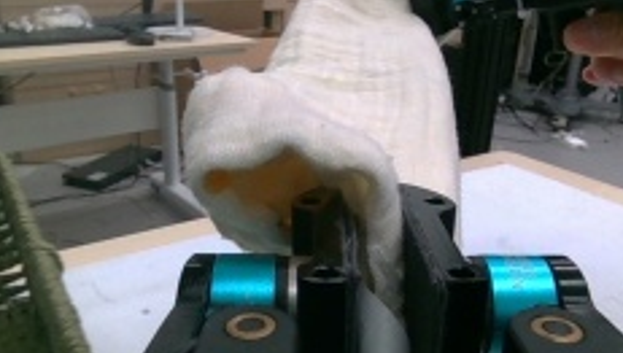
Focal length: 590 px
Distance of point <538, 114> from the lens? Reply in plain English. Around 12.3 ft.
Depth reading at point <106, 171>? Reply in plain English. Point <106, 171> sits about 7.8 ft away.
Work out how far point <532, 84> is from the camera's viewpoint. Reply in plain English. The depth is 13.3 ft.
